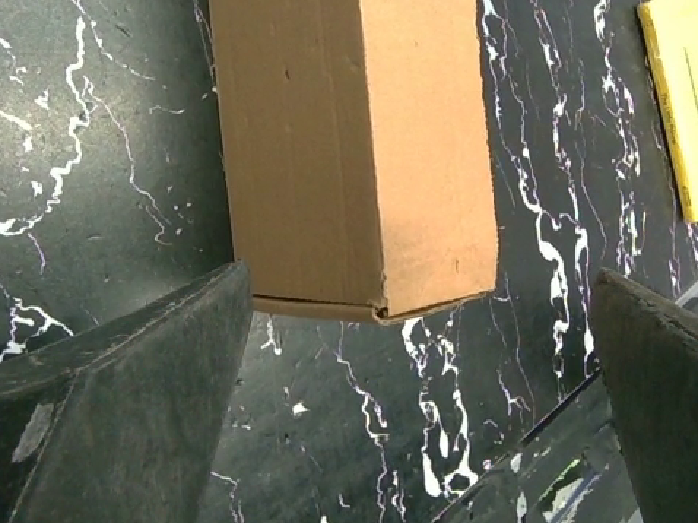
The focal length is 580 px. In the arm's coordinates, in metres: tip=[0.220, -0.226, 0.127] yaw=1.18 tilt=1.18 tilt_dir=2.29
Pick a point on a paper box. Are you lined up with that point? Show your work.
Paper box: pixel (349, 73)
Spot straight below the gripper: (213, 277)
Offset right in the picture ≈ -0.001 m
Offset up in the picture ≈ 0.062 m
Picture right, in the arm's axes = (cos(yaw), sin(yaw)) = (cos(1.18), sin(1.18)) = (0.381, 0.925)
Picture up, in the arm's axes = (-sin(yaw), cos(yaw)) = (-0.925, 0.381)
Move = offset right × picture right + offset up × picture up = -0.001 × (0.381, 0.925) + 0.062 × (-0.925, 0.381) = (-0.058, 0.023) m
Target = tip + move = (0.220, -0.226) + (-0.058, 0.023) = (0.162, -0.203) m
Distance to move = √((-0.058)² + 0.023²) = 0.062 m
Lined up (within 0.02 m)? 0.062 ≥ 0.02, so no
